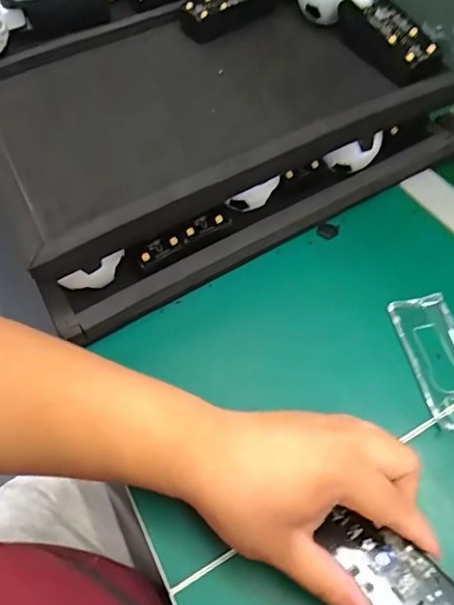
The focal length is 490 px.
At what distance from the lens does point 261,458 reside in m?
0.279

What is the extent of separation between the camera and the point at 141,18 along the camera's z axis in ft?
1.675

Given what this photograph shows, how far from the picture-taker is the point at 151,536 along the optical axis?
32.0 cm

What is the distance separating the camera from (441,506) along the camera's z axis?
0.329m

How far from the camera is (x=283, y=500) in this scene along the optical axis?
0.266 metres

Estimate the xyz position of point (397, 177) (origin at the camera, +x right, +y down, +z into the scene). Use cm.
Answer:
(16.5, -12.2, 46.7)

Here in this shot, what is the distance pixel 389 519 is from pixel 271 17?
0.484 metres

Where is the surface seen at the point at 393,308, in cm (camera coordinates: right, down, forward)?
(13.6, 0.5, 39.8)

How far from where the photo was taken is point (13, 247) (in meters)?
1.740

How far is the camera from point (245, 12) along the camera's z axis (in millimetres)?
503

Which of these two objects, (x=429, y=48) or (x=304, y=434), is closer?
(x=304, y=434)

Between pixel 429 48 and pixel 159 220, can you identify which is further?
pixel 429 48

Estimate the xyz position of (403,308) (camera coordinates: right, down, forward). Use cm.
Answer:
(14.4, 0.4, 39.8)

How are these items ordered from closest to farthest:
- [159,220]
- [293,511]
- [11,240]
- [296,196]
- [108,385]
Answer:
[293,511], [108,385], [159,220], [296,196], [11,240]

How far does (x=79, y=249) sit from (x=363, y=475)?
0.234m

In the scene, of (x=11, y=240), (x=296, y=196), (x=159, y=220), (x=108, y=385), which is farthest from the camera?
(x=11, y=240)

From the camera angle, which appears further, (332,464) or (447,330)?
(447,330)

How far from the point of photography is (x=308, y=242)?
45.0 cm

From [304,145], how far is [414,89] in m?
0.116

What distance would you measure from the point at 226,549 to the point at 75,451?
11.7 cm

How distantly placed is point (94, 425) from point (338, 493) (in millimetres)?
140

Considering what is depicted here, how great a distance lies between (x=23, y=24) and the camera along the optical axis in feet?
1.657

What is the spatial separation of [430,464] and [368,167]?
26.9cm
